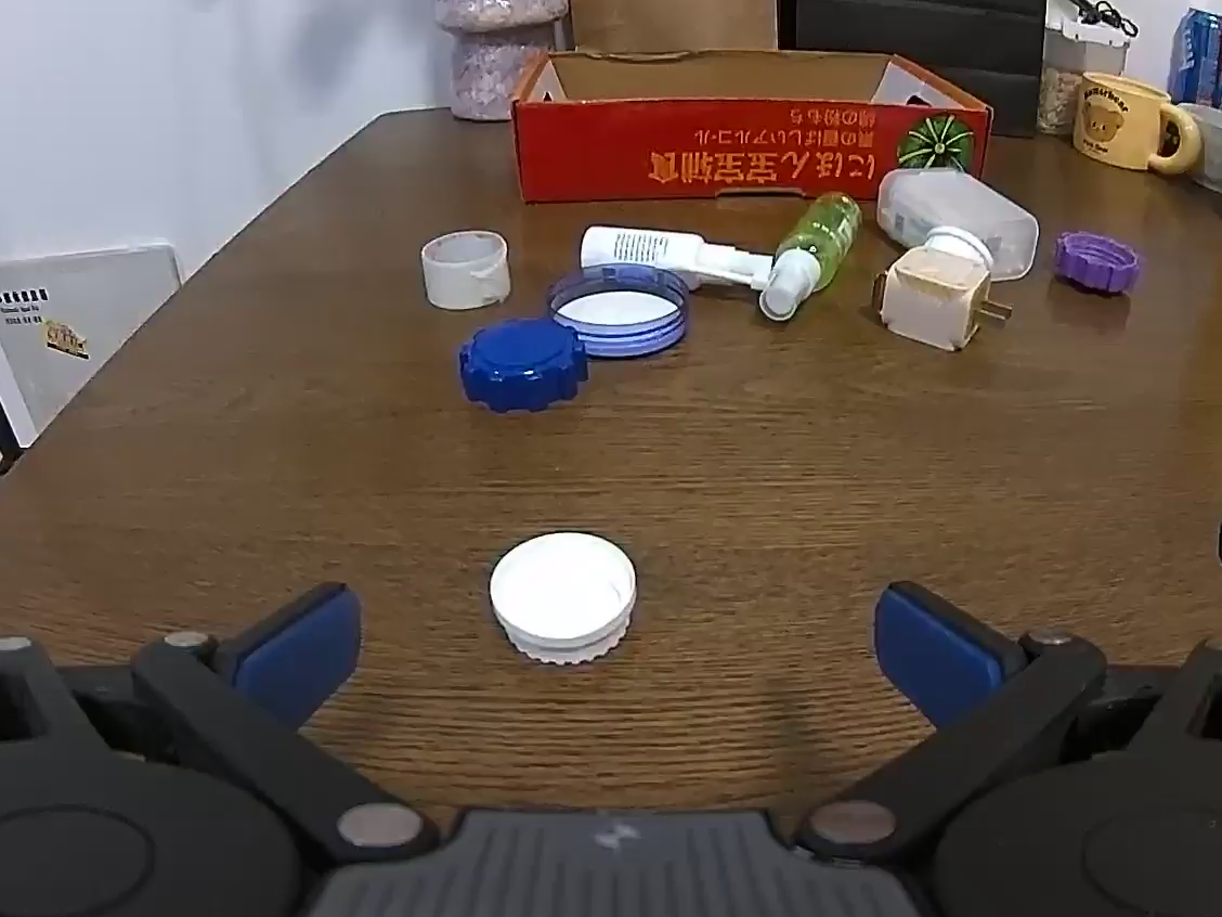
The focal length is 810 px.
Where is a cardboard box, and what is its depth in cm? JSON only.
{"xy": [680, 124], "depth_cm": 50.5}
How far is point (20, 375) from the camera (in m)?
1.08
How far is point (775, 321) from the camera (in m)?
0.39
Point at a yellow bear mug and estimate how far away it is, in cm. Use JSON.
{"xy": [1120, 114], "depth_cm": 62.3}
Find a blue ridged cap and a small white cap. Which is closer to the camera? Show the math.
Blue ridged cap: pixel (530, 363), depth: about 32.4 cm
Small white cap: pixel (560, 588), depth: about 22.3 cm
Compare the depths: 22.3 < 32.4
Closer: small white cap
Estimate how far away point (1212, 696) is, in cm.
7.0
